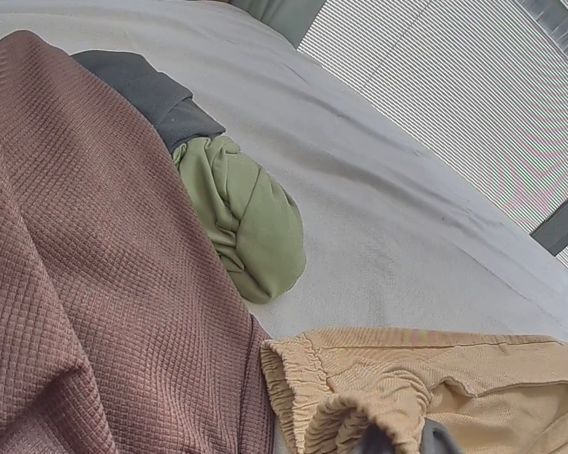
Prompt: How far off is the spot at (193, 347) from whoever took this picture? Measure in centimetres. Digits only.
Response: 14.6

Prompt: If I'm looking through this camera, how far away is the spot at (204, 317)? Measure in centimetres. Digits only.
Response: 17.4

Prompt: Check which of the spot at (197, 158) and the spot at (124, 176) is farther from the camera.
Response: spot at (197, 158)

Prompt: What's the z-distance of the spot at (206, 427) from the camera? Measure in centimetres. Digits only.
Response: 12.6

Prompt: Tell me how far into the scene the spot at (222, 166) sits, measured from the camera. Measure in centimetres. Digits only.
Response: 22.0

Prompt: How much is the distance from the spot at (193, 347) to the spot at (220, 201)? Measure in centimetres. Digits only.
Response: 9.6

